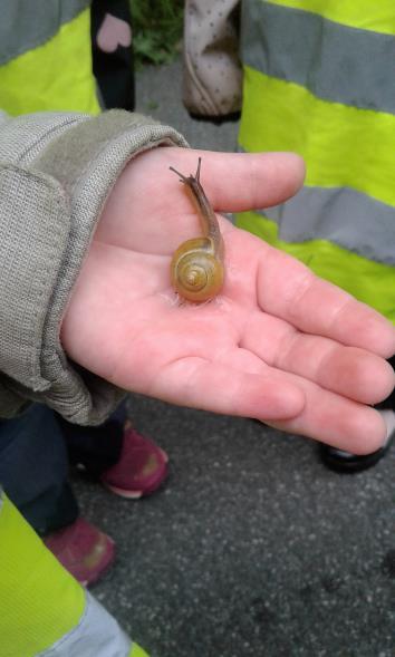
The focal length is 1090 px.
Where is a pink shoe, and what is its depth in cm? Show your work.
Position in the image: (136, 466)
Edges: (122, 496), (148, 438)
Apparent size = √((148 − 122)² + (496 − 438)²) = 64 px
Actual size ≈ 5.9 cm
Depth = focal length × actual size ÷ apparent size = 1090 × 5.9 ÷ 64 = 100.5 cm
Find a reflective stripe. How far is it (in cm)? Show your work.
Position in the image: (93, 636)
Edges: (37, 656), (121, 629)
Apparent size = √((121 − 37)² + (656 − 629)²) = 88 px
Actual size ≈ 5.5 cm
Depth = focal length × actual size ÷ apparent size = 1090 × 5.5 ÷ 88 = 68.1 cm
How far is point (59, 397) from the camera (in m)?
0.67
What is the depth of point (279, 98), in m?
0.82
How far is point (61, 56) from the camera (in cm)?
81.5
